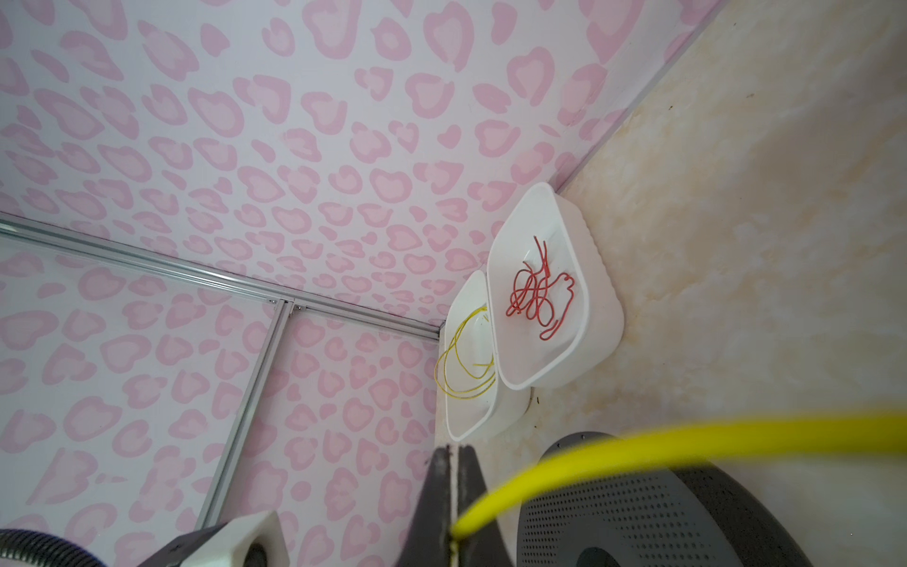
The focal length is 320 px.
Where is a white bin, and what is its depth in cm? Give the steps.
Position in the image: (527, 361)
Edges: (539, 183), (565, 383)
Size in the image = √((565 - 539)² + (383 - 183)²) = 202 px
Physical size ≈ 24.5 cm
Depth = focal length × physical size / size in the image = 320 × 24.5 / 202 = 38.8 cm
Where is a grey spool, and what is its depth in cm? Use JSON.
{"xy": [659, 518], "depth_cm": 19.5}
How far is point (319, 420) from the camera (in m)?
0.71
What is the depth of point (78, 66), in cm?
42.9
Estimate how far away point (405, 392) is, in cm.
82.2
